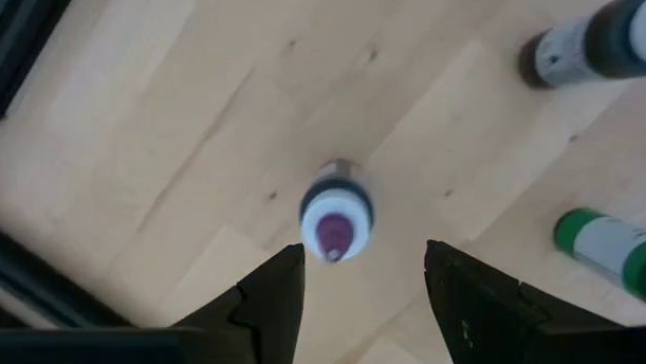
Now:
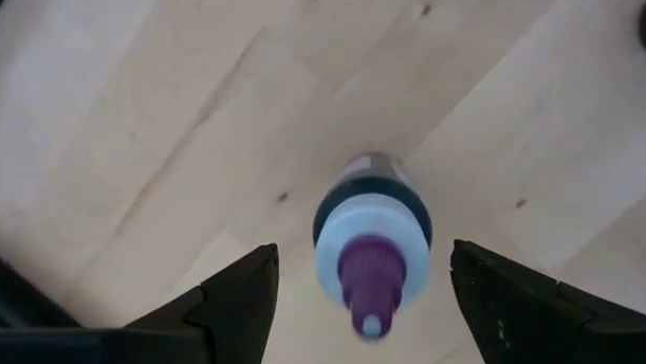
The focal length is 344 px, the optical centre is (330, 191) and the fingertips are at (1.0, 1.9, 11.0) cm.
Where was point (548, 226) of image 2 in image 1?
[468, 209]
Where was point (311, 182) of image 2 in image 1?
[293, 183]
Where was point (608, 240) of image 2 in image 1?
[511, 216]
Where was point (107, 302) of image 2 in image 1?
[130, 288]
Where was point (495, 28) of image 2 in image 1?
[422, 68]
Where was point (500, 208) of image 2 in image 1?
[434, 197]
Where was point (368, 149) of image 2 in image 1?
[336, 156]
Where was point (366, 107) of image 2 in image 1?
[332, 126]
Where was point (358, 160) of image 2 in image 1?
[328, 166]
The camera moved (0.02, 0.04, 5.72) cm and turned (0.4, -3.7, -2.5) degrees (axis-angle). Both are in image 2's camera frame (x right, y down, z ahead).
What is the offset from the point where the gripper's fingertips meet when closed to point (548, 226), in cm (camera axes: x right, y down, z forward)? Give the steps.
Match in image 1: (468, 209)
Lens distortion: small
With the camera's turn undone = (468, 209) rotated by (-0.4, 3.7, 2.5) degrees = (494, 219)
Parallax in x = 494 - 548 = -54 px
Pixels from centre = 494 - 330 = 164 px
Depth = (focal length · move right - pixels from centre · move ahead) / parallax = (344 · 0.02 - 164 · 5.72) / (-54) = (6.88 - 938.08) / (-54) = -931.2 / (-54) = 17.2 cm
Right of the camera = (x - centre x) · depth / focal length = (548 - 330) · 17.2 / 344 = 10.9 cm
Down from the camera = (y - centre y) · depth / focal length = (226 - 191) · 17.2 / 344 = 1.8 cm
Offset = (right, down, depth) - fingertips = (10.9, 1.8, 17.2) - (1.0, 1.9, 11.0) = (9.9, -0.1, 6.2) cm
Between the fingers? no
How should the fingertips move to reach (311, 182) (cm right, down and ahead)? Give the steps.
Match in image 1: (293, 183)
Lens distortion: small
With the camera's turn undone = (293, 183) rotated by (-0.4, 3.7, 2.5) degrees = (316, 184)
Parallax in x = 316 - 311 = 5 px, too small to triangulate
Depth ≈ 17.7 cm
Right of the camera = (x - centre x) · depth / focal length = (311 - 330) · 17.7 / 344 = -1.0 cm
Down from the camera = (y - centre y) · depth / focal length = (182 - 191) · 17.7 / 344 = -0.5 cm
Offset = (right, down, depth) - fingertips = (-1.0, -0.5, 17.7) - (1.0, 1.9, 11.0) = (-2.0, -2.4, 6.7) cm
Between the fingers? no
